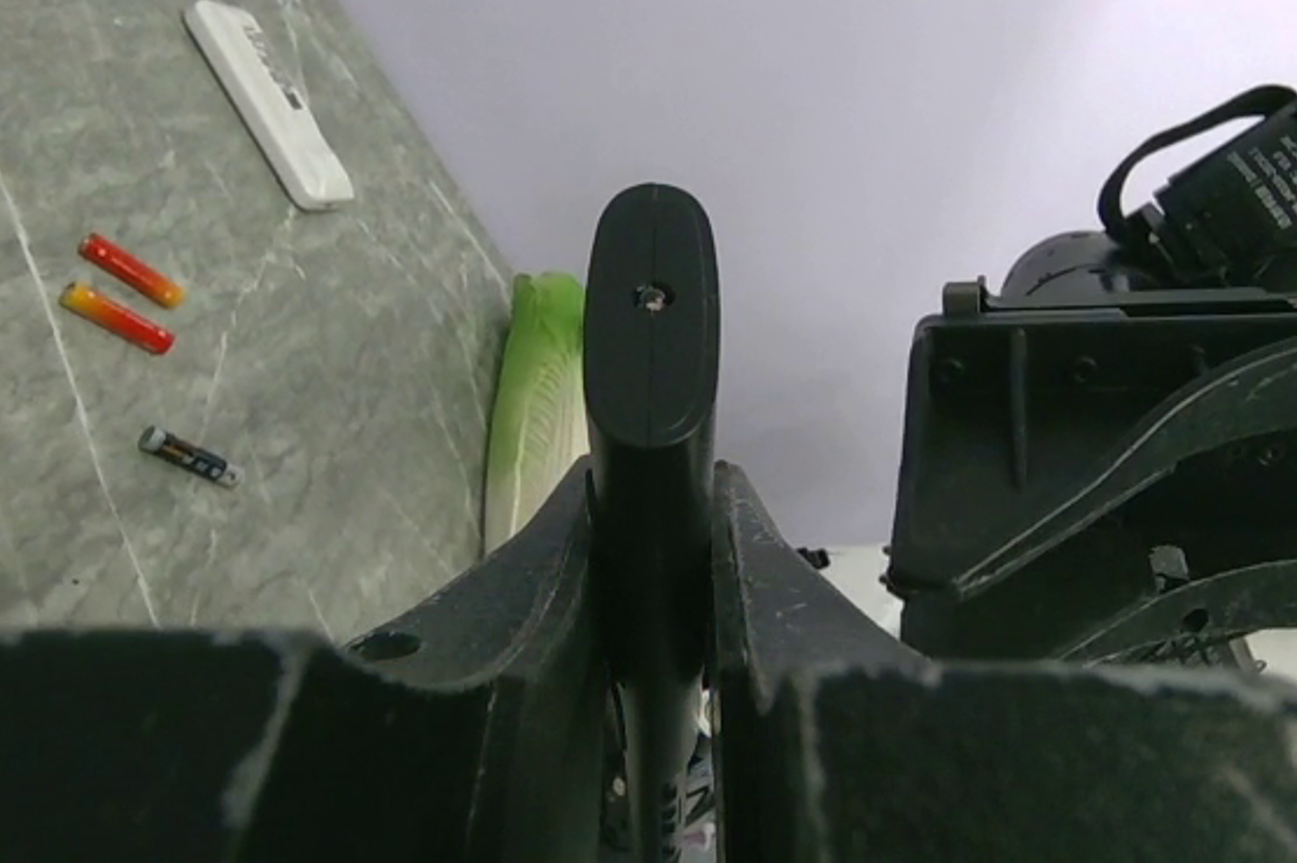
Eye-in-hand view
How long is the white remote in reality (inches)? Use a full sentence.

The real-world length of the white remote comes to approximately 5.3 inches.

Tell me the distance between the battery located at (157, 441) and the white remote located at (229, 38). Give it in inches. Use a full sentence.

The distance from the battery located at (157, 441) to the white remote located at (229, 38) is 10.9 inches.

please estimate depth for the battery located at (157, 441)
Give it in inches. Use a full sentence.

In camera coordinates, the battery located at (157, 441) has a depth of 14.2 inches.

